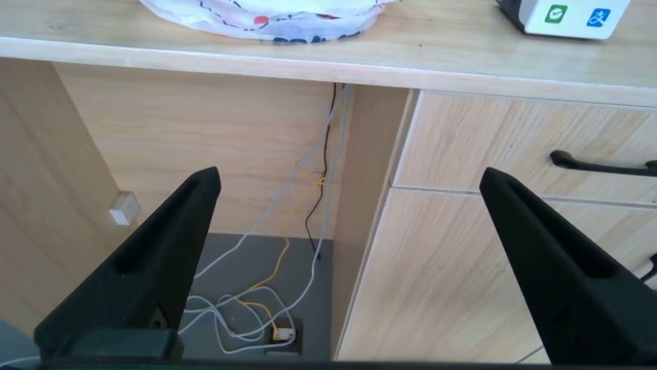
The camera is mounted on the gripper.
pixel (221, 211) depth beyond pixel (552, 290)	44.8 inches
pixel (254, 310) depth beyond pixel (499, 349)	13.4 inches
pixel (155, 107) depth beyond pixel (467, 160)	21.7 inches
